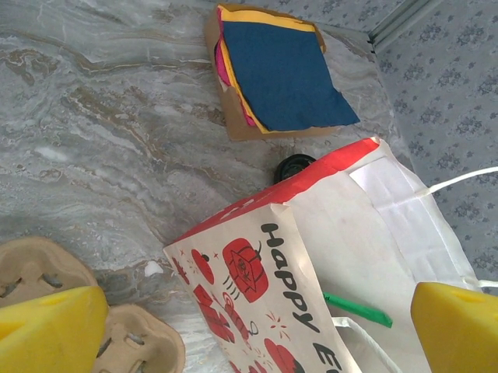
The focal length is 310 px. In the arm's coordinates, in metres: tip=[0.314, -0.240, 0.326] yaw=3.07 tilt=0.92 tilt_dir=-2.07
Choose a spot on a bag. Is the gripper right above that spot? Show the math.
Bag: pixel (353, 228)
Spot straight below the gripper: (130, 301)
Offset right in the picture ≈ 0.174 m
Offset up in the picture ≈ 0.067 m
Picture right, in the arm's axes = (cos(yaw), sin(yaw)) = (cos(3.07), sin(3.07)) = (-0.997, 0.072)
Picture up, in the arm's axes = (-sin(yaw), cos(yaw)) = (-0.072, -0.997)
Move = offset right × picture right + offset up × picture up = 0.174 × (-0.997, 0.072) + 0.067 × (-0.072, -0.997) = (-0.178, -0.054) m
Target = tip + move = (0.314, -0.240) + (-0.178, -0.054) = (0.136, -0.294) m
Length of the move = √((-0.178)² + (-0.054)²) = 0.186 m
Lined up (within 0.02 m)? 0.186 ≥ 0.02, so no
